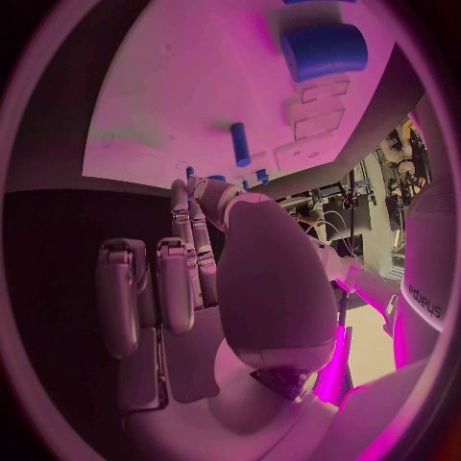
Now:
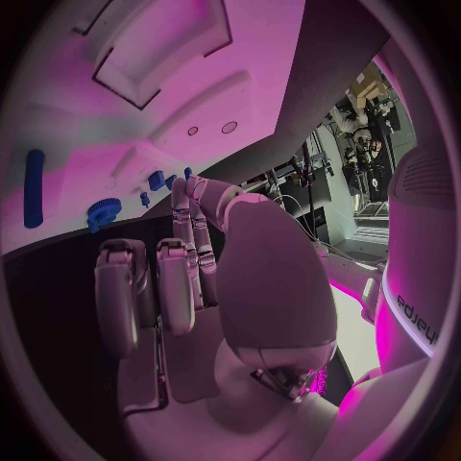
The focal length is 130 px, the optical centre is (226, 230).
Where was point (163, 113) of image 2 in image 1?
[288, 139]
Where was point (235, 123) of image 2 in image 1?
[316, 152]
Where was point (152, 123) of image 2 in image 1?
[281, 141]
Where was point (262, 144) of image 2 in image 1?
[322, 166]
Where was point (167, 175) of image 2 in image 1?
[264, 172]
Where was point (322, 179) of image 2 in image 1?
[364, 206]
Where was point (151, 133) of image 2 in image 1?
[276, 146]
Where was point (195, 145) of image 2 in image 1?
[290, 159]
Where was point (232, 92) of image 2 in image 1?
[322, 139]
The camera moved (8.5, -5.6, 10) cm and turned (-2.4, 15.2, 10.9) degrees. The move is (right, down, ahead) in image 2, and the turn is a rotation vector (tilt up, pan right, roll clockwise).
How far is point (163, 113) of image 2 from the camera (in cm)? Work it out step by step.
In image 1: (288, 139)
Lens distortion: too large to triangulate
Depth by eye ≈ 9.2 cm
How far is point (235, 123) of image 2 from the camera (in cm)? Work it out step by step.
In image 1: (316, 152)
Lens distortion: too large to triangulate
Depth by eye ≈ 14.7 cm
